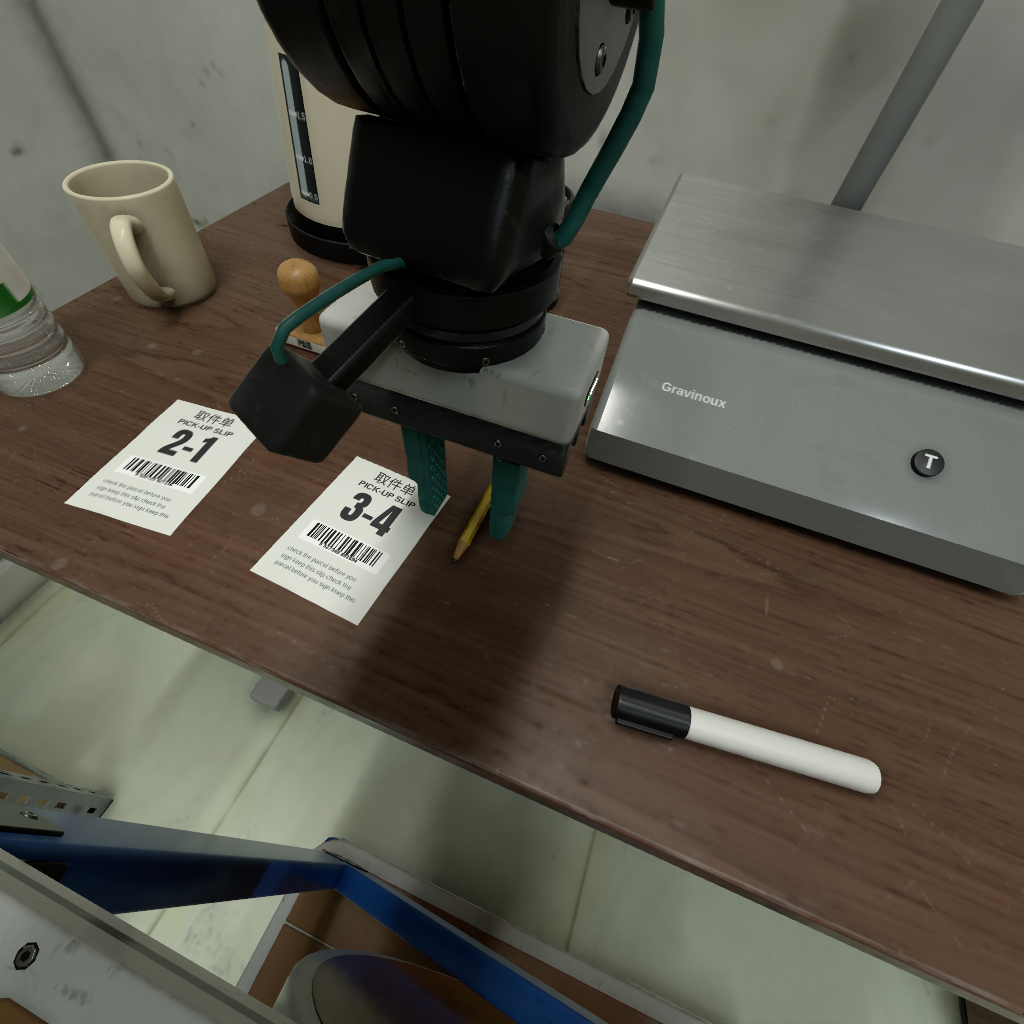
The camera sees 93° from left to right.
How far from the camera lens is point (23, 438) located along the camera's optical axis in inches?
13.88

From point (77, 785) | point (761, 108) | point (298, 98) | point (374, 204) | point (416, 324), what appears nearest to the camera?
point (374, 204)

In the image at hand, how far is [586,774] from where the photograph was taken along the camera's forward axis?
248 mm

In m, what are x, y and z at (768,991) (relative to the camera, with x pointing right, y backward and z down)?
(0.392, -0.744, 0.734)

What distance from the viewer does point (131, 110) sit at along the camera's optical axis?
2.710ft

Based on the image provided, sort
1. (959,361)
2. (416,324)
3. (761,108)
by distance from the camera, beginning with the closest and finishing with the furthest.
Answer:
(416,324), (959,361), (761,108)

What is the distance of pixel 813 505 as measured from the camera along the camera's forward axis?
0.321 metres

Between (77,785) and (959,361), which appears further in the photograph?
(77,785)

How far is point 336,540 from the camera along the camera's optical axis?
1.045 ft

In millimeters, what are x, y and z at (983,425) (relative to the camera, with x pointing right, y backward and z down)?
(300, -310, -55)

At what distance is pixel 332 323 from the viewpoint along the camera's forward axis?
0.194m

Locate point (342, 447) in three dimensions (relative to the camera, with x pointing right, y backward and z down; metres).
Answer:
(-0.128, -0.369, -0.049)

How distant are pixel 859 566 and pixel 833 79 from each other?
52.3 centimetres

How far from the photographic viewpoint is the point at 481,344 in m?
0.173

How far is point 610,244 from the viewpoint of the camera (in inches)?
23.52

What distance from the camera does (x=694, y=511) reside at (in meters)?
0.355

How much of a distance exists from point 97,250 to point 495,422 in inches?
46.94

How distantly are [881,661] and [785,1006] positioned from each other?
81.3cm

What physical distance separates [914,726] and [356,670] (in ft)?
1.032

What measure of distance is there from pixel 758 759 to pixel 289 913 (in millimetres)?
707

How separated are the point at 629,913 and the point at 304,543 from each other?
2.796 feet

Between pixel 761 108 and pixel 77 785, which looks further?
pixel 77 785

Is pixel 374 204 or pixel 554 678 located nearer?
pixel 374 204
